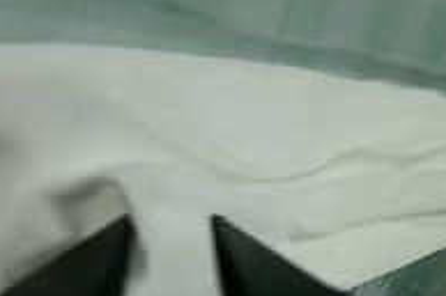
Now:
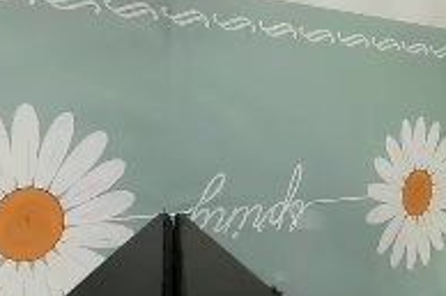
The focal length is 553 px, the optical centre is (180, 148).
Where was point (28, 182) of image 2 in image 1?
out of view
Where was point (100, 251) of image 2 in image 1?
out of view
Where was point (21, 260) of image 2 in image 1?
out of view
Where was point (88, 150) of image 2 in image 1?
out of view
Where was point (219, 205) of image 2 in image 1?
out of view
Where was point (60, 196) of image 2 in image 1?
out of view
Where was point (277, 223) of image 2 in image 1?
out of view
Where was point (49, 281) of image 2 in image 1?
out of view
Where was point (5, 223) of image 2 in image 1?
out of view
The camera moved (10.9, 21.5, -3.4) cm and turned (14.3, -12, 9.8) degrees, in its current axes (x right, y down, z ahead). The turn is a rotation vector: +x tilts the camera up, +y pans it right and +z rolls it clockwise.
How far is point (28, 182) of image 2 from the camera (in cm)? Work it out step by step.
Same point in image 1: out of view, so can't triangulate
Depth ≈ 27.9 cm
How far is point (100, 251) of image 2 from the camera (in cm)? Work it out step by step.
Same point in image 1: out of view, so can't triangulate
Depth ≈ 30.3 cm
